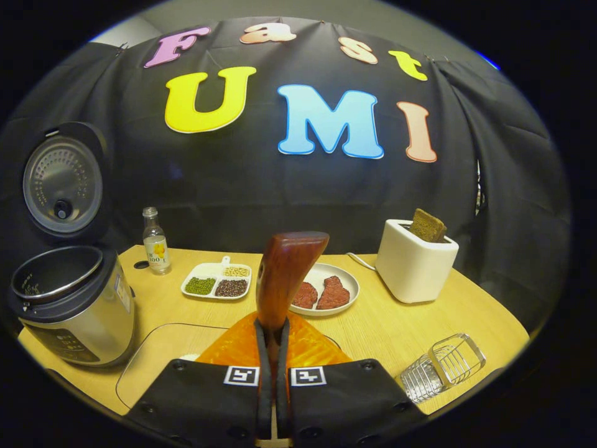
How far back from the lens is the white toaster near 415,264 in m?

0.36

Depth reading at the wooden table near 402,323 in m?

0.31

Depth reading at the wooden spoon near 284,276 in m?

0.09

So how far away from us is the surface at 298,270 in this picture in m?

0.09

